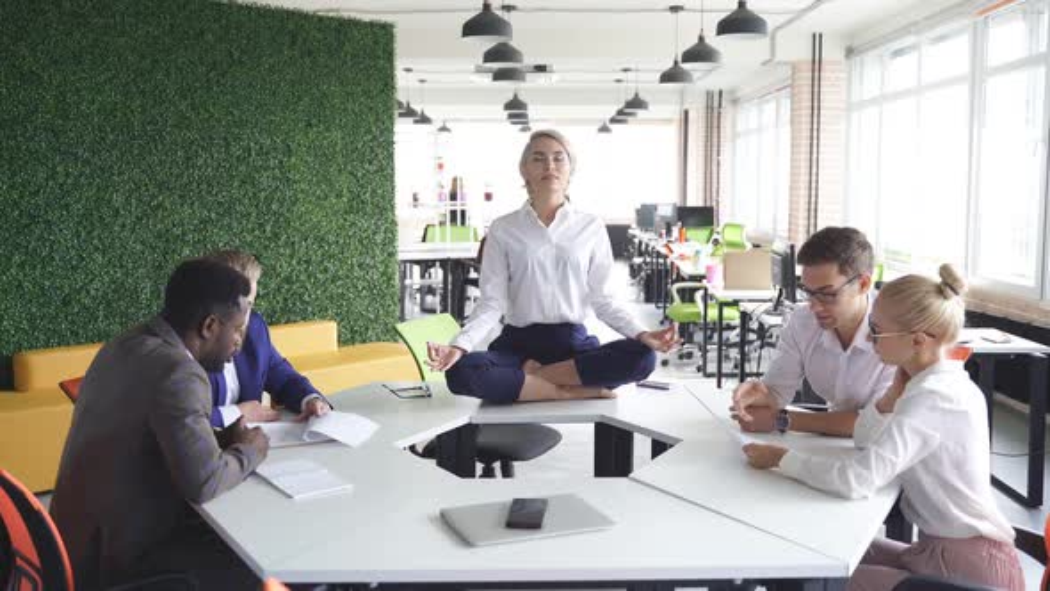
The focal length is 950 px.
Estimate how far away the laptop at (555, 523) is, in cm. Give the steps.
Endpoints: (449, 529), (599, 509)
True size ≈ 31.2 cm
Size in the image = √((599 - 449)² + (529 - 509)²) = 151 px
Distance from the camera = focal length · true size / size in the image = 950 · 31.2 / 151 = 196.3 cm
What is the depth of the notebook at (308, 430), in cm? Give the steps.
Endpoints: (252, 426), (378, 424)
True size ≈ 35.9 cm
Size in the image = √((378 - 252)² + (426 - 424)²) = 126 px
Distance from the camera = focal length · true size / size in the image = 950 · 35.9 / 126 = 270.7 cm
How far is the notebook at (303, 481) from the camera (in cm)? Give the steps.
Endpoints: (255, 471), (351, 488)
True size ≈ 23.4 cm
Size in the image = √((351 - 255)² + (488 - 471)²) = 97 px
Distance from the camera = focal length · true size / size in the image = 950 · 23.4 / 97 = 229.2 cm
